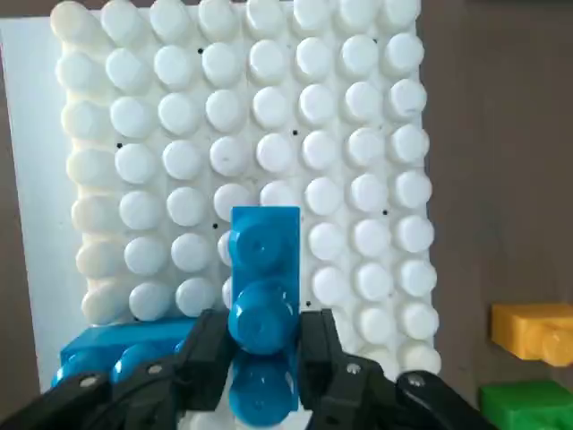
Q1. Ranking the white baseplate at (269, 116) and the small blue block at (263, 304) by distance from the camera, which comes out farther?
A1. white baseplate

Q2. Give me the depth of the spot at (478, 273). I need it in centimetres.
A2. 28.6

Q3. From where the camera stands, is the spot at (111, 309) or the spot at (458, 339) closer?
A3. spot at (111, 309)

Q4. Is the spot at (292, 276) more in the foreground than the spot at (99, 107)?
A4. yes

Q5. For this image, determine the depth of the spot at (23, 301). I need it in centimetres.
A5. 25.7

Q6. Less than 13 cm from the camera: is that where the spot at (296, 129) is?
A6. no

